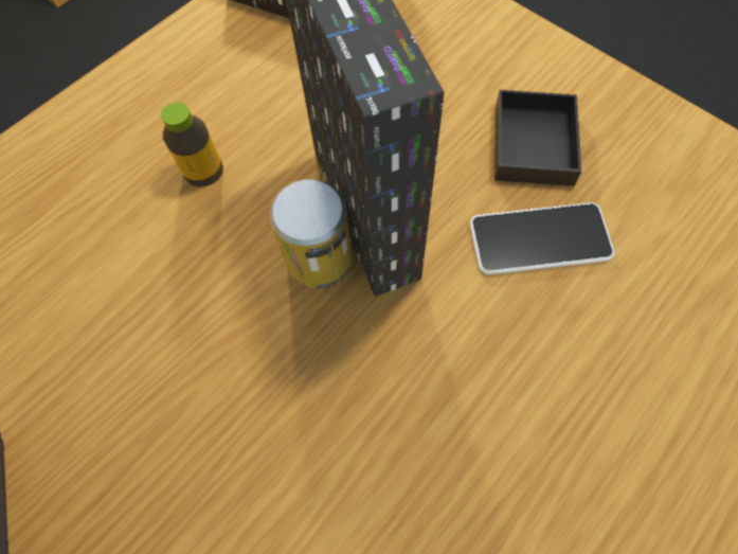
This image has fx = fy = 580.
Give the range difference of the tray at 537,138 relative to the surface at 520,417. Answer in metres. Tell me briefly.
About 0.137 m.
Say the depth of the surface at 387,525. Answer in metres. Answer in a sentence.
I'd estimate 0.544 m.
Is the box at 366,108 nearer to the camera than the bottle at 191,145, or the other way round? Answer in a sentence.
The nearer one is the box.
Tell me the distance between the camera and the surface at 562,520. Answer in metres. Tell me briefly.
0.540 m.
